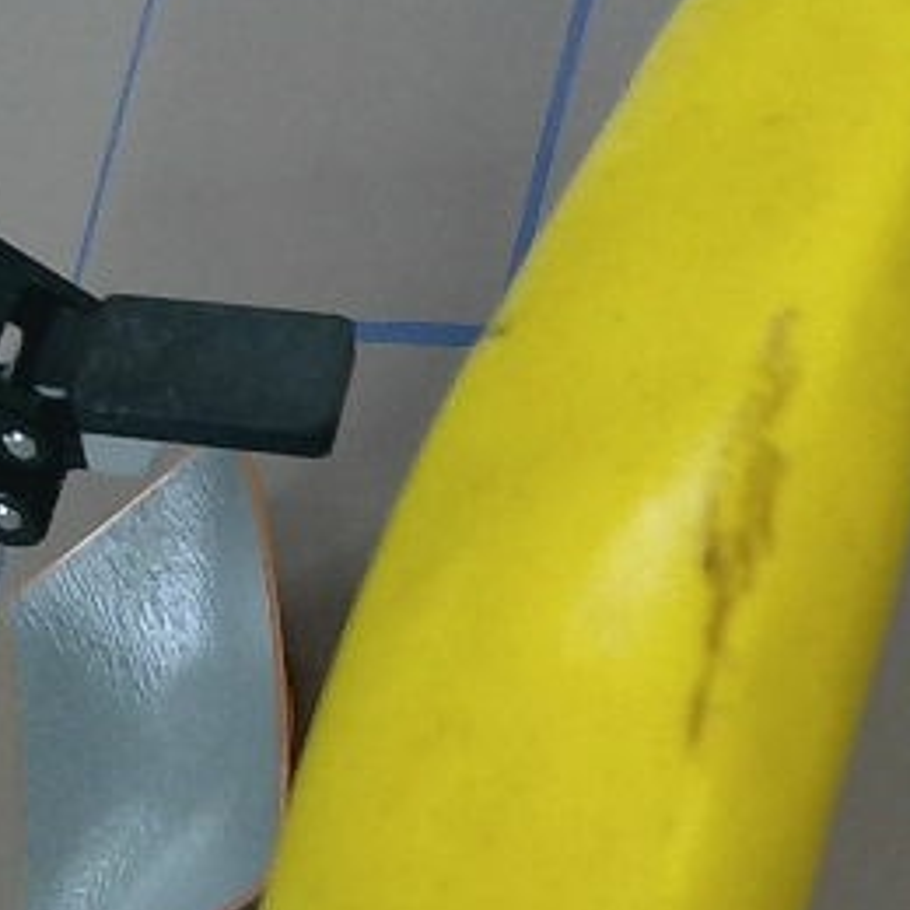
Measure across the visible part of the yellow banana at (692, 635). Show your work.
Actual size ≈ 4.1 cm
Edges: (380, 549), (866, 683)
Apparent size = sqrt((866 - 380)^2 + (683 - 549)^2) = 504 px
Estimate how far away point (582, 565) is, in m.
0.123
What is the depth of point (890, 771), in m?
0.484
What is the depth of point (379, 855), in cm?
12.4
